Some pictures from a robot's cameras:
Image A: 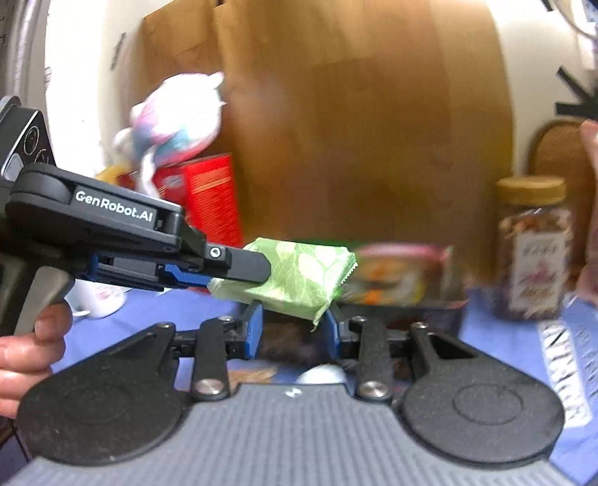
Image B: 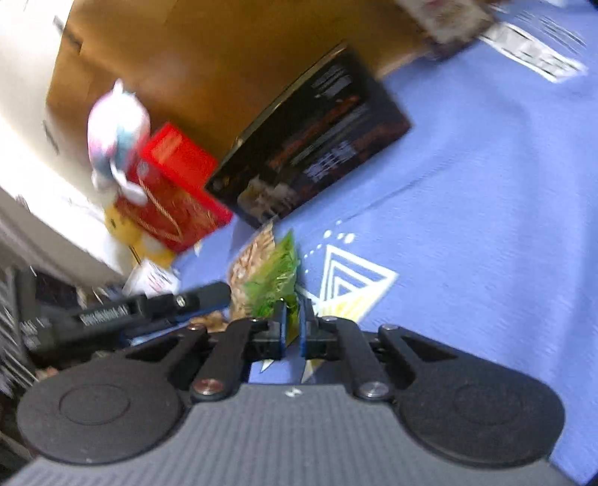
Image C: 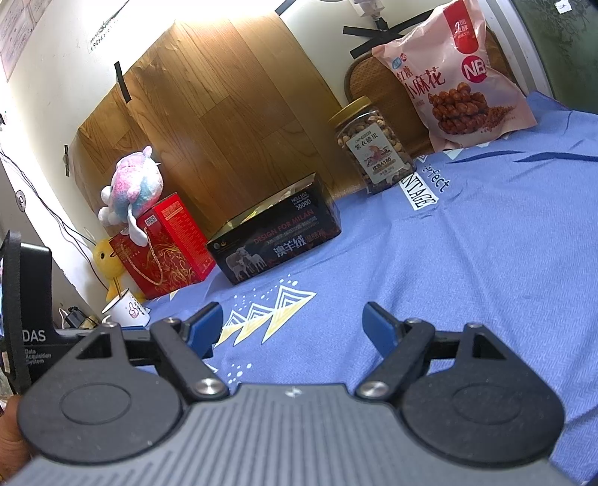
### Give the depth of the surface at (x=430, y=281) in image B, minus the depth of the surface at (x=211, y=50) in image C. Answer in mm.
-336mm

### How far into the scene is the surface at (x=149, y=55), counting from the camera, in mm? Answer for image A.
417mm

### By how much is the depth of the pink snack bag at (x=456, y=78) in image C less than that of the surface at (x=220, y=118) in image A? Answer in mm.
108mm

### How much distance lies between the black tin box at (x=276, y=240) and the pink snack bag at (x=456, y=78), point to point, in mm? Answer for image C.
371mm

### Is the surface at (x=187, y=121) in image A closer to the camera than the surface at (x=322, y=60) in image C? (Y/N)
Y

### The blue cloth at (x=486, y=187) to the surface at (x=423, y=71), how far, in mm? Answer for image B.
193mm

